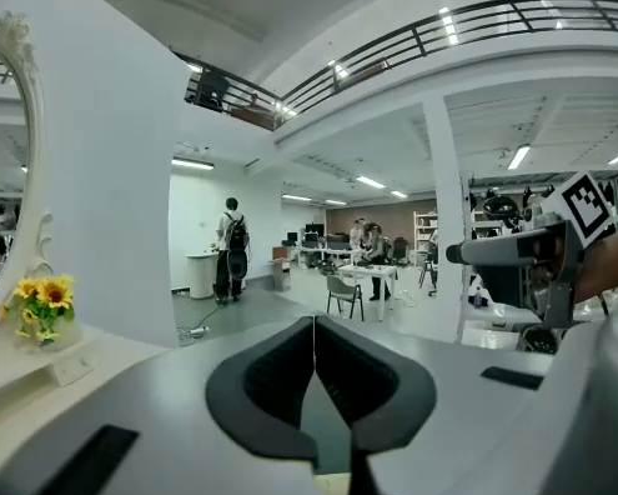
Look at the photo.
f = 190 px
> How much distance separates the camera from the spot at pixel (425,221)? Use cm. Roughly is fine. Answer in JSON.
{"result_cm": 534}
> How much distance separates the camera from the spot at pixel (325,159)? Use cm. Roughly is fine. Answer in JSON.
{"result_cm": 359}
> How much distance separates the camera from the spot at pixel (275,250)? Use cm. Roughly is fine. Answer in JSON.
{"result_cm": 454}
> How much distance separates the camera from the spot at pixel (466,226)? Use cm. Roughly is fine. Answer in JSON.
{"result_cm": 135}
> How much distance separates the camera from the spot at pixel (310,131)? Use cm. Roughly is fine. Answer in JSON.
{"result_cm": 235}
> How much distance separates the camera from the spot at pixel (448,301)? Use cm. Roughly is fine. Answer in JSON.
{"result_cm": 143}
